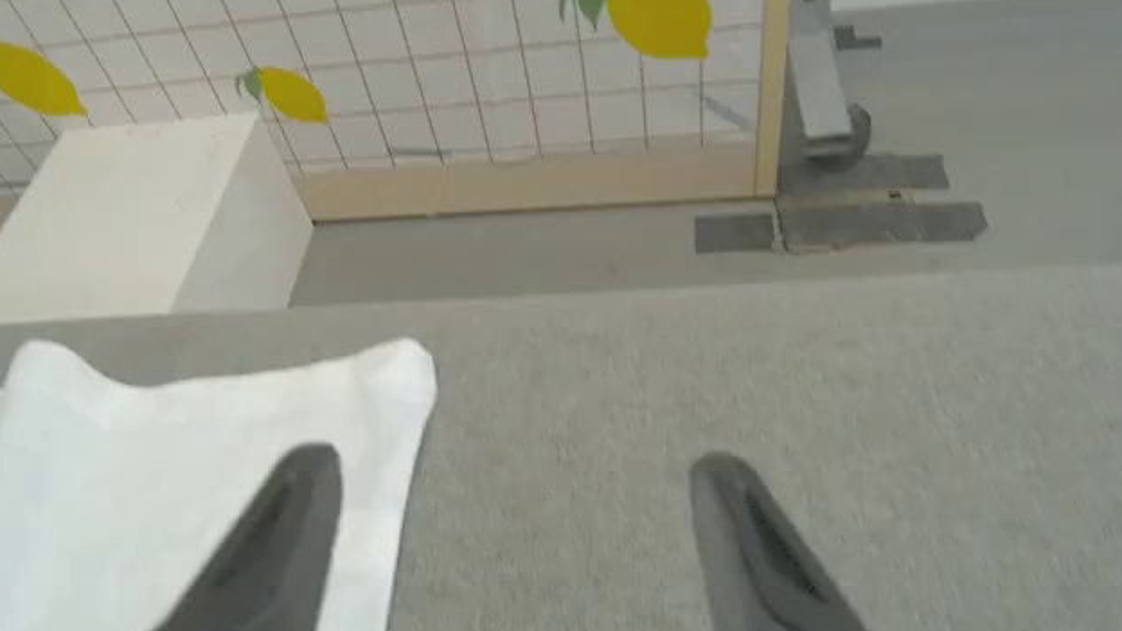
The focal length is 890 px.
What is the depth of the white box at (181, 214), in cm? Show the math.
Actual size ≈ 27.8 cm
Endpoints: (4, 225), (304, 208)
Apparent size = √((304 - 4)² + (225 - 208)²) = 300 px
Distance from the camera = focal length × actual size / apparent size = 890 × 27.8 / 300 = 82.5 cm
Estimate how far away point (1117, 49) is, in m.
0.862
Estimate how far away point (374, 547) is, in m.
0.259
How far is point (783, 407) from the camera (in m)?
0.269
